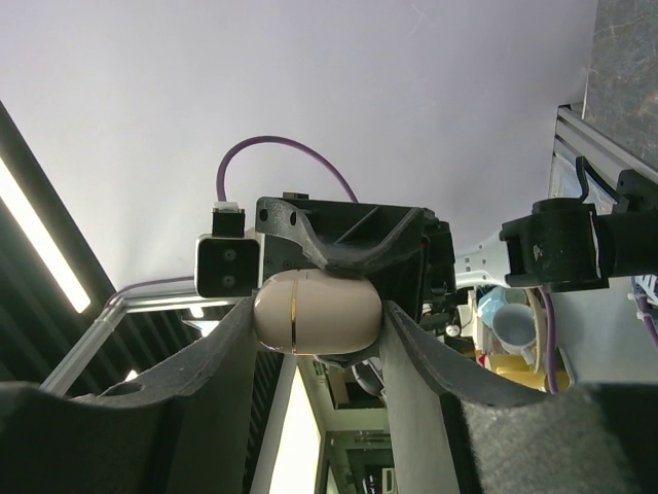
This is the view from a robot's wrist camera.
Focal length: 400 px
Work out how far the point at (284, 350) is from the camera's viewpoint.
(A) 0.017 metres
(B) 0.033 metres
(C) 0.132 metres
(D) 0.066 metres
C
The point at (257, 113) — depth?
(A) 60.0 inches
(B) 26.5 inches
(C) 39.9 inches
B
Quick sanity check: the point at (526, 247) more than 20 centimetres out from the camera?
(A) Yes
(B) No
A
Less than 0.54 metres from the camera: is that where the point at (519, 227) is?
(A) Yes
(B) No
A
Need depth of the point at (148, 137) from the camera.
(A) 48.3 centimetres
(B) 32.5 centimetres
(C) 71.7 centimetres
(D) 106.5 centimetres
C
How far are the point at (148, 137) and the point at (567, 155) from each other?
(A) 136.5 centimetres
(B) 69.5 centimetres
B
